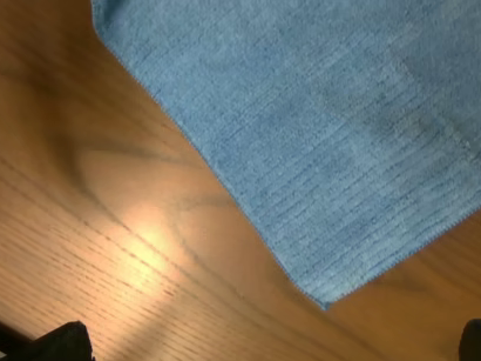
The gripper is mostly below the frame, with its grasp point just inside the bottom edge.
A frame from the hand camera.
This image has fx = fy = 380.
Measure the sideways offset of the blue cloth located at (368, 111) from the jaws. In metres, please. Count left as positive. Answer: -0.067
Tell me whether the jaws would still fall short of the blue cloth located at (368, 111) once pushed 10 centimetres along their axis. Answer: Yep
